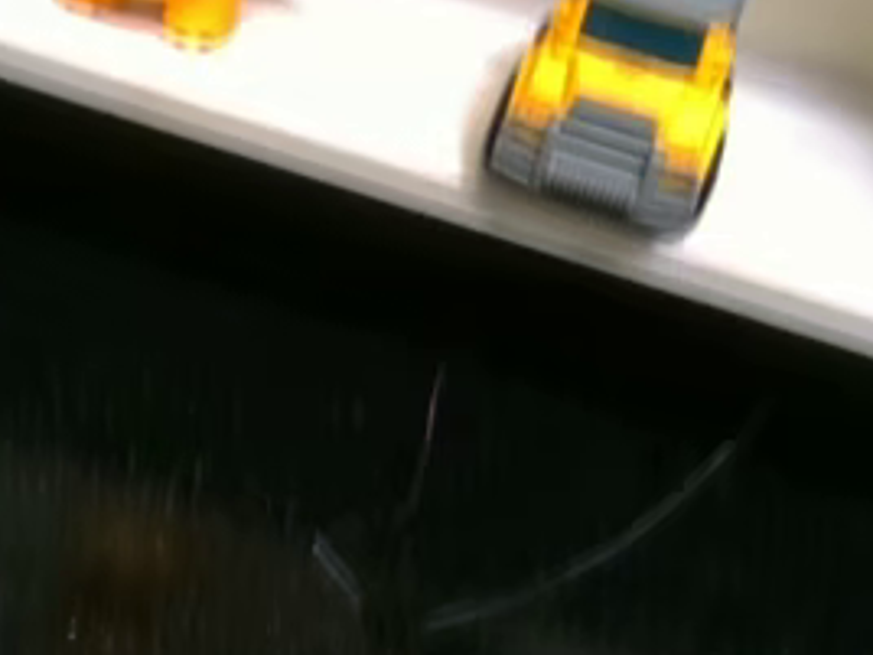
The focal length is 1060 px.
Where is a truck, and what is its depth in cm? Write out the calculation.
Position in the image: (620, 70)
Edges: (539, 27), (732, 95)
Apparent span = √((732 - 539)² + (95 - 27)²) = 205 px
Real span ≈ 5.4 cm
Distance from the camera = focal length × real span / apparent span = 1060 × 5.4 / 205 = 27.9 cm
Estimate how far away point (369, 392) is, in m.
0.363
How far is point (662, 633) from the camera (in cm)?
30.2
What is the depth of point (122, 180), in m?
0.442
